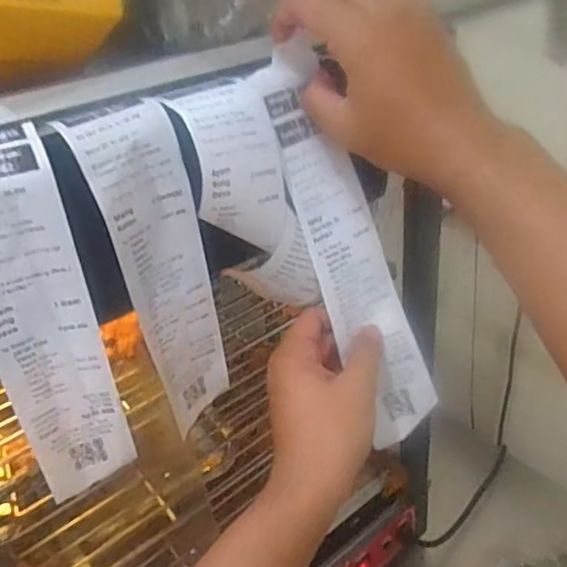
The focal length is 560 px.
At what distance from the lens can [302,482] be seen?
304 mm

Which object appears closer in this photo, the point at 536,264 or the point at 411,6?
the point at 536,264

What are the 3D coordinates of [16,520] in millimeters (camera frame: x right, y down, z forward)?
(-185, 164, 386)

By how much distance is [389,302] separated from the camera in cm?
38.3

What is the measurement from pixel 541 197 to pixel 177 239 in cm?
19.7

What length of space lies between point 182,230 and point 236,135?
66 millimetres

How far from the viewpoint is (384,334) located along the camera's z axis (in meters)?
0.388

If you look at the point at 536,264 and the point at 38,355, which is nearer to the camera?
the point at 536,264

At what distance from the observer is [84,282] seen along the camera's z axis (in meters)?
0.292

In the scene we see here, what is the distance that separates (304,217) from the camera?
346 millimetres

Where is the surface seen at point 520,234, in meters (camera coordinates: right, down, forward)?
(0.106, -0.022, 0.248)

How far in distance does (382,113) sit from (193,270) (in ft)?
0.477

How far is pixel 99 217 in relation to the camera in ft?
0.932

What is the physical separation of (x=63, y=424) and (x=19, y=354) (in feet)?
0.196

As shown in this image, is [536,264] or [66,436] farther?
[66,436]

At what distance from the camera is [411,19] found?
0.913 ft

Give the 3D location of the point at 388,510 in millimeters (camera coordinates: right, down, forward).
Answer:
(123, 267, 654)

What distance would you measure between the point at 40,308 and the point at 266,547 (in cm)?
17.1

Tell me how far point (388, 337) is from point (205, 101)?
19.8 centimetres

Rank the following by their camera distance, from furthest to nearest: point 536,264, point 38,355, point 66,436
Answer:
point 66,436 > point 38,355 > point 536,264

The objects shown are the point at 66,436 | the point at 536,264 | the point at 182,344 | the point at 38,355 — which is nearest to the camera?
the point at 536,264

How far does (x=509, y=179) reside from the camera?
0.254m

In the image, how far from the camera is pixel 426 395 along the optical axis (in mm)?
388
